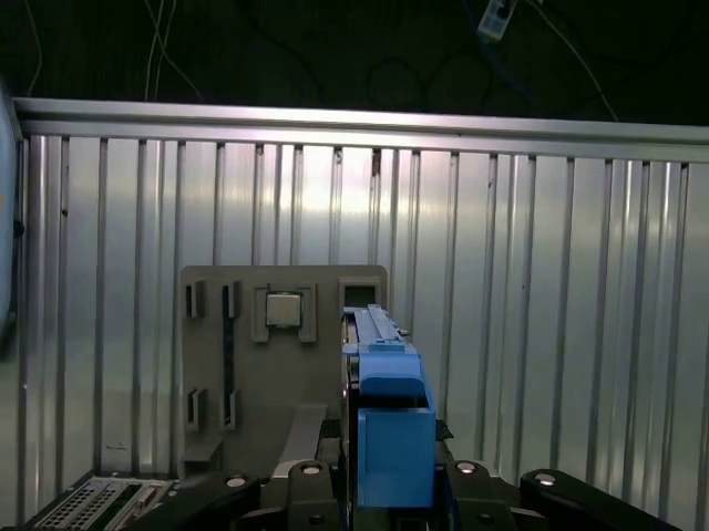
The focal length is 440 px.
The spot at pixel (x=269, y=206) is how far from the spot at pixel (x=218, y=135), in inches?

about 3.5 inches

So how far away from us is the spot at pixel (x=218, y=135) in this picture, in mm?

about 449 millimetres

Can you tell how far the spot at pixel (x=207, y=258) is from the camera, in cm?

about 45.1 centimetres

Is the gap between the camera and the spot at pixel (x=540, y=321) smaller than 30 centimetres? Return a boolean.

false

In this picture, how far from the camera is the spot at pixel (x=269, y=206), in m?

about 0.451 metres

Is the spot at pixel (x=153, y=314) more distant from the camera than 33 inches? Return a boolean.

false

